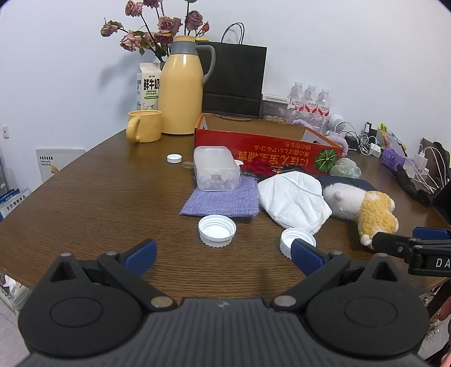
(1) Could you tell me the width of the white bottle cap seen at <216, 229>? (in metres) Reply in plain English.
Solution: The white bottle cap seen at <216, 229> is roughly 0.040 m across.
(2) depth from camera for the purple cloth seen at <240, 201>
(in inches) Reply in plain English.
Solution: The purple cloth seen at <240, 201> lies at roughly 10.7 in from the camera.
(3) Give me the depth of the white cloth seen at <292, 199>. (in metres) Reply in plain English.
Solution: The distance from the camera to the white cloth seen at <292, 199> is 0.270 m.
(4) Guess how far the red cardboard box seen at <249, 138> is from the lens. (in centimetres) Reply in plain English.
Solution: From the lens, the red cardboard box seen at <249, 138> is about 40.1 cm away.
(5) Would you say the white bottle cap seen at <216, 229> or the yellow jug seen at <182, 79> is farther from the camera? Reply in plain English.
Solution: Comparing the yellow jug seen at <182, 79> and the white bottle cap seen at <216, 229>, the more distant object is the yellow jug.
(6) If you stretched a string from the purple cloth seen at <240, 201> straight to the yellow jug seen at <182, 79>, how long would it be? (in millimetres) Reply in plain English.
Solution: The straight-line distance between the purple cloth seen at <240, 201> and the yellow jug seen at <182, 79> is 453 mm.
